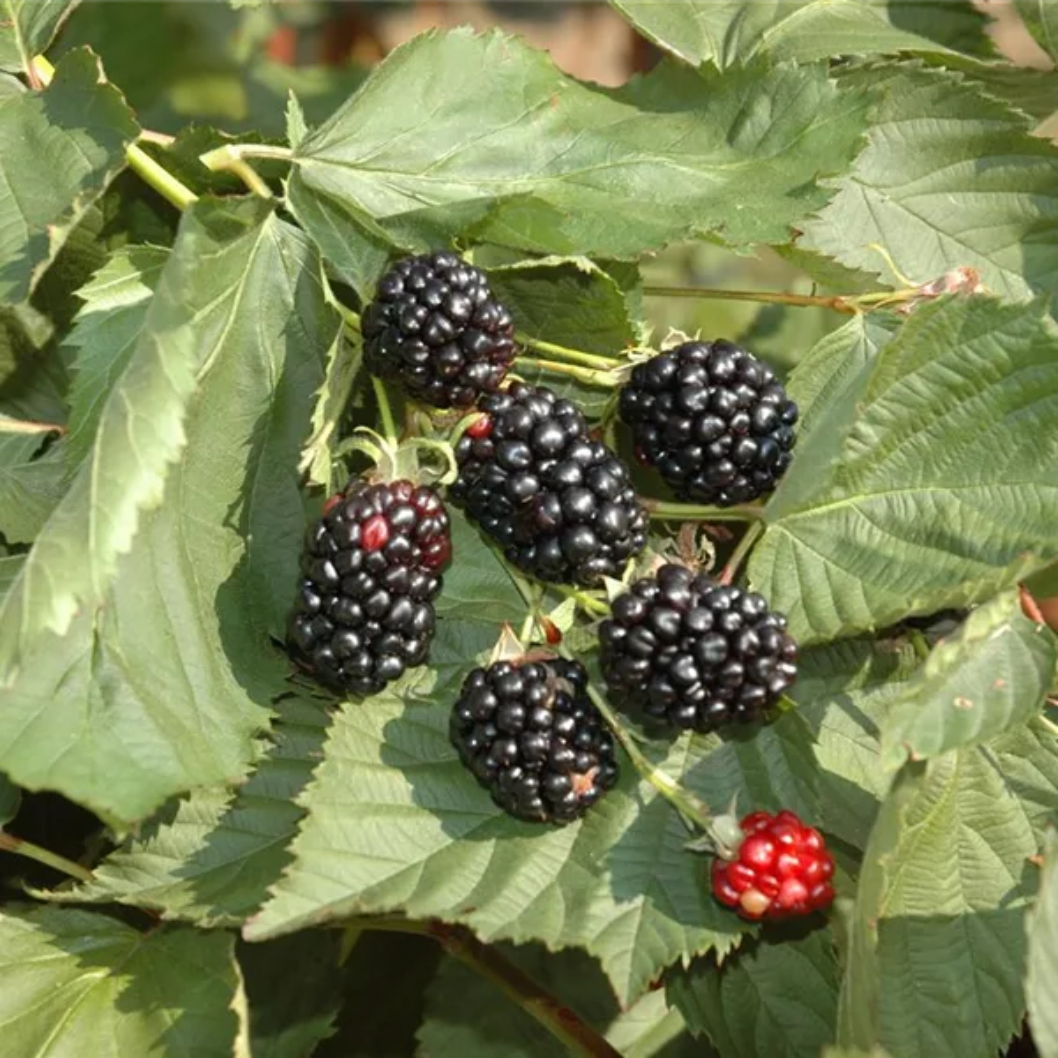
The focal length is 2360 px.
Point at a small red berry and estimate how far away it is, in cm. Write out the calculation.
Pixel: (774, 870)
Edges: (713, 882), (831, 857)
Apparent size = sqrt((831 - 713)^2 + (882 - 857)^2) = 121 px
True size ≈ 1.5 cm
Distance from the camera = focal length * true size / apparent size = 2360 * 1.5 / 121 = 29.3 cm
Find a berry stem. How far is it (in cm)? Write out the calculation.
Pixel: (792, 300)
Edges: (644, 293), (919, 297)
Apparent size = sqrt((919 - 644)^2 + (297 - 293)^2) = 275 px
True size ≈ 4.0 cm
Distance from the camera = focal length * true size / apparent size = 2360 * 4.0 / 275 = 34.3 cm
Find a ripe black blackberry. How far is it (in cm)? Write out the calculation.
Pixel: (369, 586)
Edges: (337, 690), (402, 482)
Apparent size = sqrt((402 - 337)^2 + (690 - 482)^2) = 218 px
True size ≈ 2.8 cm
Distance from the camera = focal length * true size / apparent size = 2360 * 2.8 / 218 = 30.3 cm
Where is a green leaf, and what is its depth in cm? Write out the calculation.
Pixel: (563, 157)
Edges: (293, 173), (859, 136)
Apparent size = sqrt((859 - 293)^2 + (173 - 136)^2) = 567 px
True size ≈ 8.1 cm
Distance from the camera = focal length * true size / apparent size = 2360 * 8.1 / 567 = 33.7 cm
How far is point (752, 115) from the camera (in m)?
0.342
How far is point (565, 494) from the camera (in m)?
0.303
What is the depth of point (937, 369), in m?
0.322
